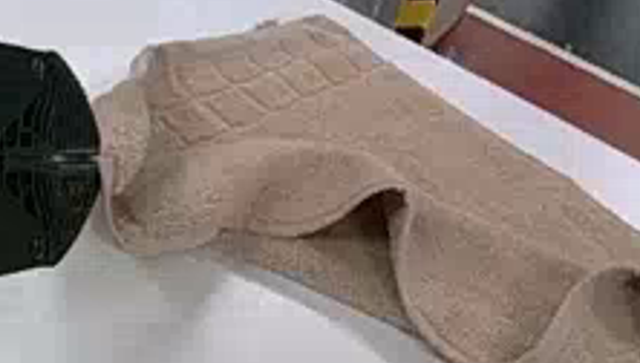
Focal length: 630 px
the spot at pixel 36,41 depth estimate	14 in
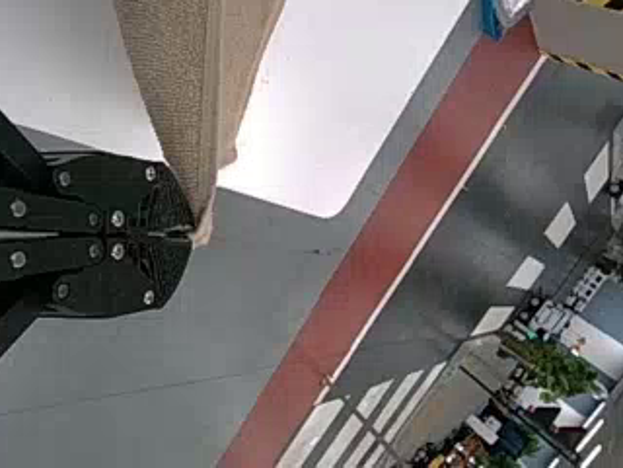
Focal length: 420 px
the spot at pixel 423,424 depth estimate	295 in
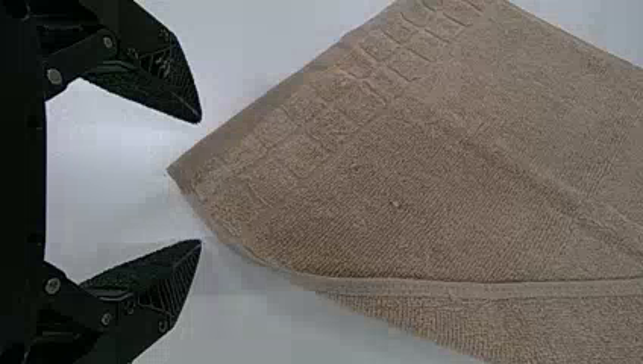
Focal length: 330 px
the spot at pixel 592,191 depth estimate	9 in
